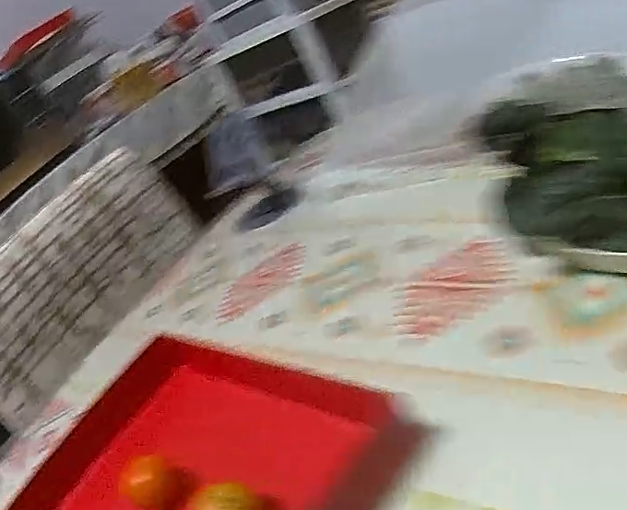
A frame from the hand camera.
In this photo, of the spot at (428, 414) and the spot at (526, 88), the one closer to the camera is the spot at (428, 414).
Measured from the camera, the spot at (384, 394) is twenty-four centimetres away.
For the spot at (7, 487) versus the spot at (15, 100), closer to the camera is the spot at (7, 487).
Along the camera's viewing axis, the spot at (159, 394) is forty centimetres out.
